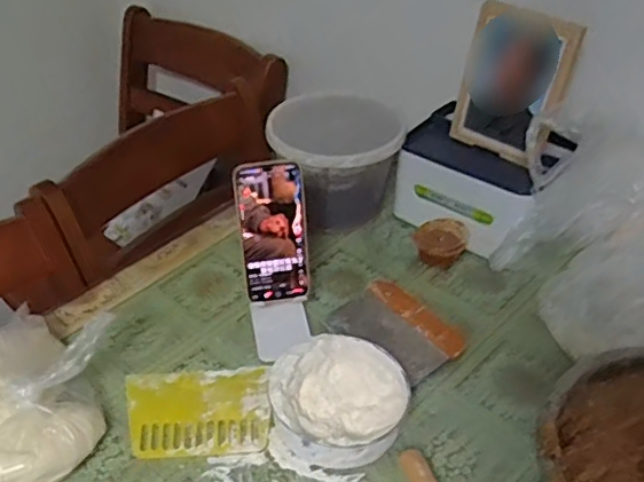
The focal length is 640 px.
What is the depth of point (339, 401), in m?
0.639
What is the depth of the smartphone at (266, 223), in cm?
73.7
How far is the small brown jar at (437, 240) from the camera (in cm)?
87.1
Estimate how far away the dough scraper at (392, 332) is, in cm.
77.8
